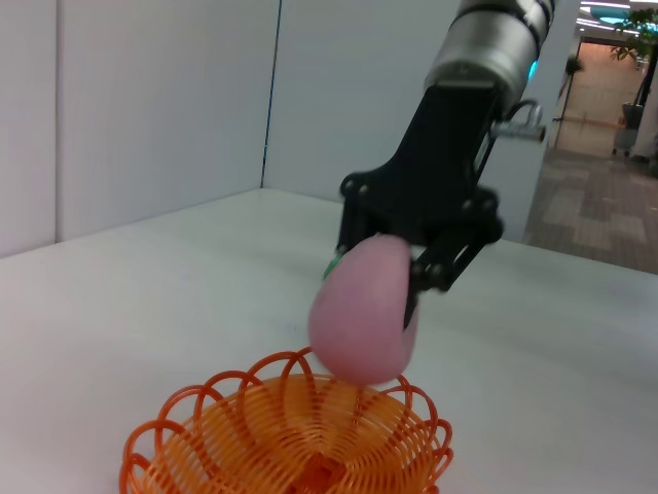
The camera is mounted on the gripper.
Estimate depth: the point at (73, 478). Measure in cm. 33.6 centimeters
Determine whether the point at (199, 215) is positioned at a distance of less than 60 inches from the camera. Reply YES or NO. YES
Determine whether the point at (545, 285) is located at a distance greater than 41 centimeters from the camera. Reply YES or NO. YES
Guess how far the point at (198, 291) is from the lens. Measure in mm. 591 millimeters
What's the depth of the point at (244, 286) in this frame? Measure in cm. 61.7 centimeters
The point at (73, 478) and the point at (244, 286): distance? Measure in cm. 29.9 centimeters
